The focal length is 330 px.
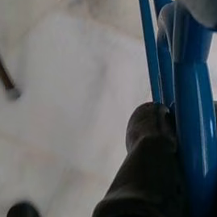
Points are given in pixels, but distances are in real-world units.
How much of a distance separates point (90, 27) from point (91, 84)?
0.123 m

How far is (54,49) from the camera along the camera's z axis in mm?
689

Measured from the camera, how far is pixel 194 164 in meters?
0.063

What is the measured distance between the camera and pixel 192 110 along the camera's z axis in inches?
2.60

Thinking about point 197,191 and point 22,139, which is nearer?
point 197,191

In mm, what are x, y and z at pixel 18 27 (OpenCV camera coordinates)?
(-195, -175, 710)

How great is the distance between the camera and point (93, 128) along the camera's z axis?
660 mm

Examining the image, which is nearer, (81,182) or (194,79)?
(194,79)

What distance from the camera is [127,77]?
65.9 centimetres

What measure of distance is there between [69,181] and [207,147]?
617mm

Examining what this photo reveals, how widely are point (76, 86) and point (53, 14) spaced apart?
0.548 feet

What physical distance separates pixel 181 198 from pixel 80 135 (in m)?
0.608

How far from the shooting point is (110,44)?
0.672m

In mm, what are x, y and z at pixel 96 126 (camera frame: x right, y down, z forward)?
(-23, 35, 659)

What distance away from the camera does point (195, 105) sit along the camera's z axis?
0.066 m

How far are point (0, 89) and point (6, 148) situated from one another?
0.124 metres

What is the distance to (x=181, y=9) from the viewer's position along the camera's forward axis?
0.063m

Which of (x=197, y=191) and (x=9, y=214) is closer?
(x=197, y=191)

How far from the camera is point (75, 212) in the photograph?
0.651 metres

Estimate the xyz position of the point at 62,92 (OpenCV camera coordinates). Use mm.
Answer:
(-93, -34, 677)

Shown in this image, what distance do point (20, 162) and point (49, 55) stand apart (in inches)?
8.92
